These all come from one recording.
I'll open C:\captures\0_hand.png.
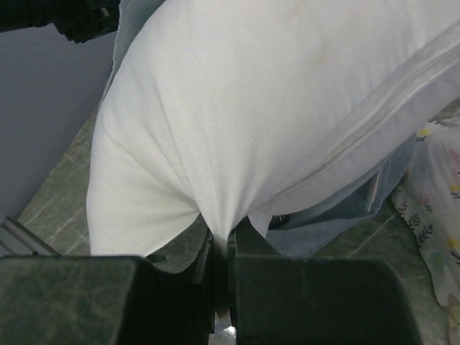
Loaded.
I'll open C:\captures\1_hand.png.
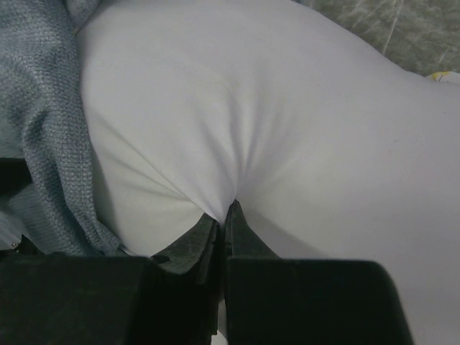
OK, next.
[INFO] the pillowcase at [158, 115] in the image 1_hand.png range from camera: 157 millimetres
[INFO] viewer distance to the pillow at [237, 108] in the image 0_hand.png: 118 millimetres
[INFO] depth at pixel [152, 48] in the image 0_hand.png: 132 millimetres
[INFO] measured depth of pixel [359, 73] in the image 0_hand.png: 125 millimetres
